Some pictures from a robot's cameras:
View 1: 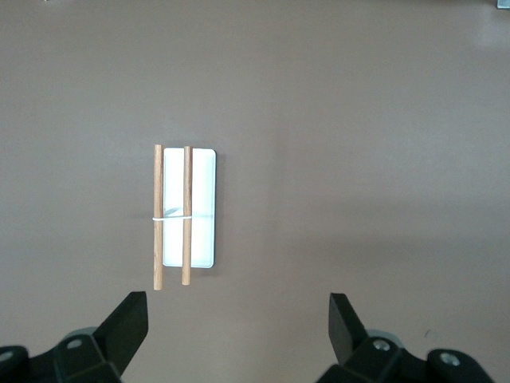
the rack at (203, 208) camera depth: 62.0 cm
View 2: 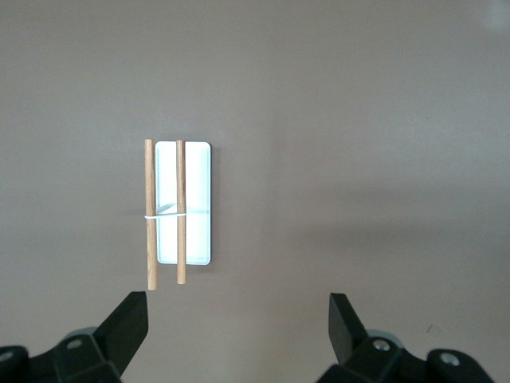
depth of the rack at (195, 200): 59.8 cm
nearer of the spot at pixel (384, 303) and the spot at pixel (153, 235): The spot at pixel (153, 235)
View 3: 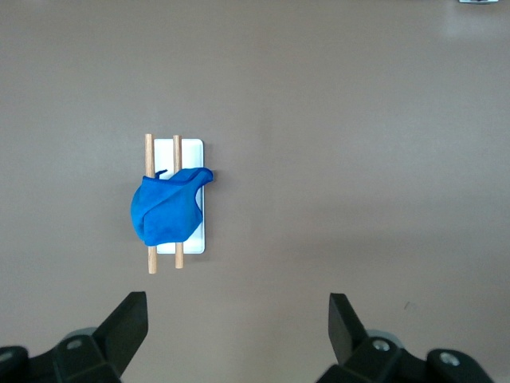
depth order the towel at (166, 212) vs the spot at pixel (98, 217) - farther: The spot at pixel (98, 217)
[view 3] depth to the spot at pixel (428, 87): 64.4 cm
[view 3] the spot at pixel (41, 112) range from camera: 63.4 cm
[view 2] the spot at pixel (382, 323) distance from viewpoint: 61.7 cm
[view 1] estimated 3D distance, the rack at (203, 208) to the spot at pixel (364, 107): 37.4 cm
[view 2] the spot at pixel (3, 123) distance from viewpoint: 60.0 cm
